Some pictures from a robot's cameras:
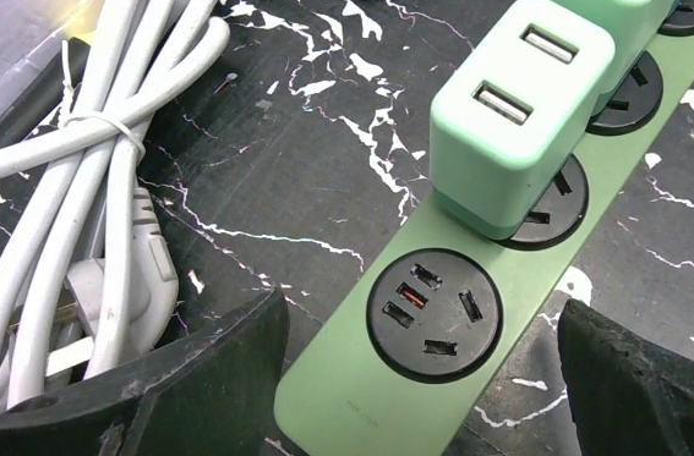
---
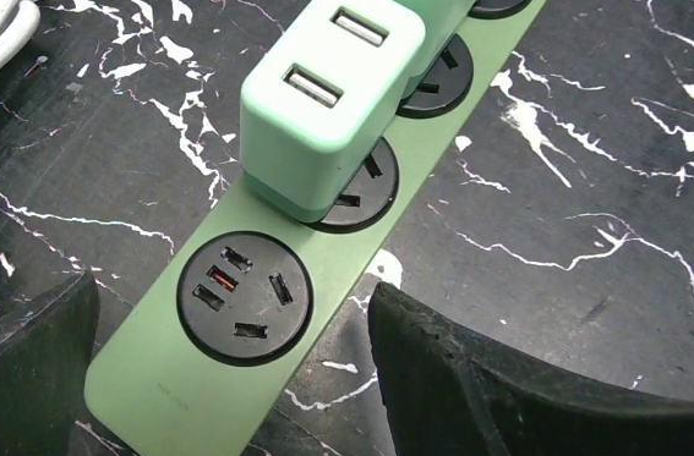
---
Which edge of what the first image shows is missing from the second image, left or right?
left

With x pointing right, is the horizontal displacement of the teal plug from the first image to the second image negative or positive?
negative

